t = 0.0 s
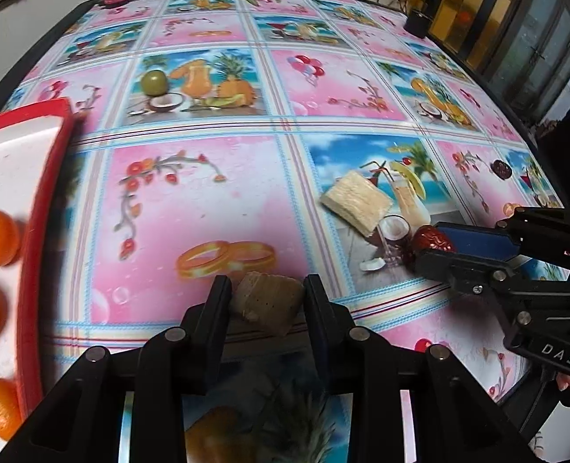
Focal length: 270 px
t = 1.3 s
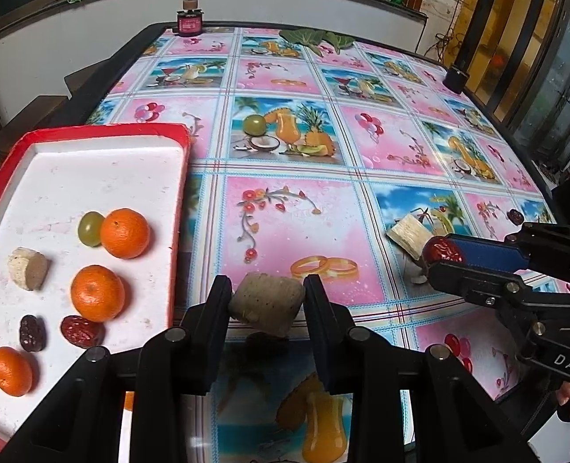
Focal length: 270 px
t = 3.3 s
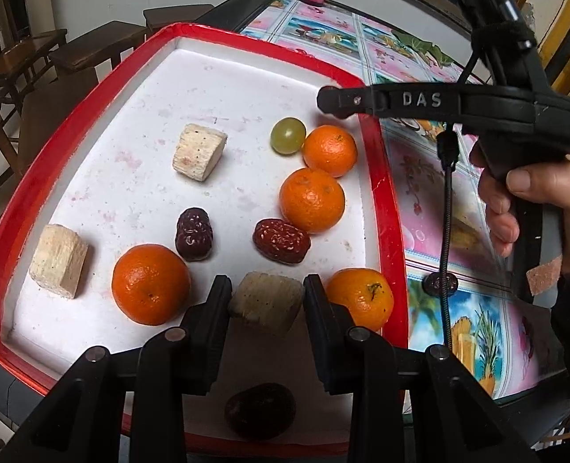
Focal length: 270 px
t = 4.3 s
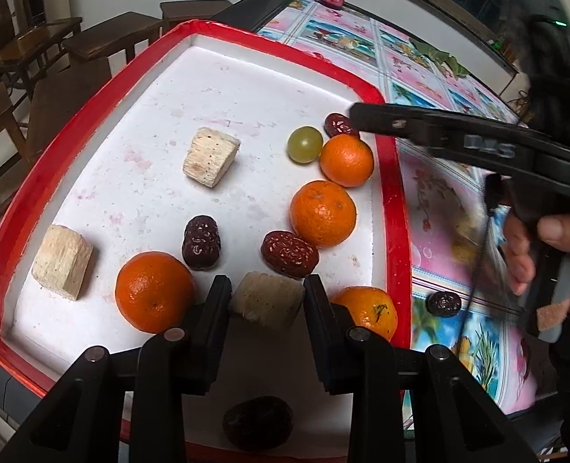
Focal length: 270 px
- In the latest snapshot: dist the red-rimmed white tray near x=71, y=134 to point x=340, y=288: 0.18 meters
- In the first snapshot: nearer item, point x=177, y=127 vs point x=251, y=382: point x=251, y=382
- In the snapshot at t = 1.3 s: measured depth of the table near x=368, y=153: 0.30 meters
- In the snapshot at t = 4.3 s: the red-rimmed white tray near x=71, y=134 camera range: 0.11 meters
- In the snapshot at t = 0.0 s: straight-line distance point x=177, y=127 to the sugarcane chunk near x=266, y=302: 0.15 meters
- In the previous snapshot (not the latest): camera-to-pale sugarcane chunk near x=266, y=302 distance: 0.11 meters
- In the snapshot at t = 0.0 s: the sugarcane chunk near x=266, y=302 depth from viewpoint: 0.11 meters
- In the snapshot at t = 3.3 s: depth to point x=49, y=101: 0.48 meters
